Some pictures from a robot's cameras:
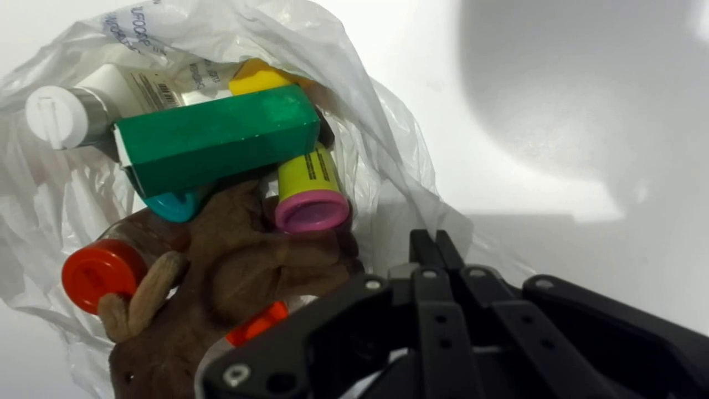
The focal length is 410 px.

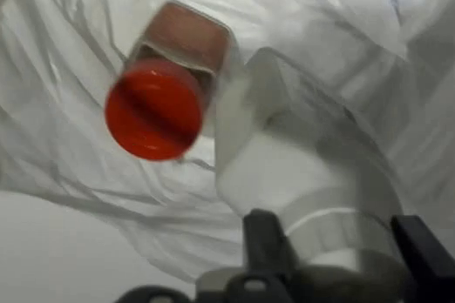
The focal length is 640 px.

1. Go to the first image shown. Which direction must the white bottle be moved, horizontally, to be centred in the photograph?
Right
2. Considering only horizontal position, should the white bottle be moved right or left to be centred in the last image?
Left
